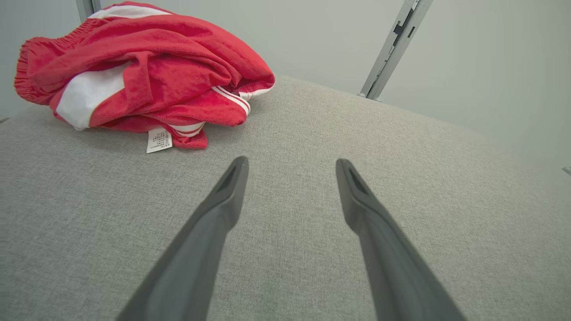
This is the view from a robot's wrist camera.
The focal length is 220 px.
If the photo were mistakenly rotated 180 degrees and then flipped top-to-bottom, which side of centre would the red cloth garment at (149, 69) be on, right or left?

right

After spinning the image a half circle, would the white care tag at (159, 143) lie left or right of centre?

right

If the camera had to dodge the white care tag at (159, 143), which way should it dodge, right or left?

right

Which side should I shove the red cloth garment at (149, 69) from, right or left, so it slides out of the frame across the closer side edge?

right

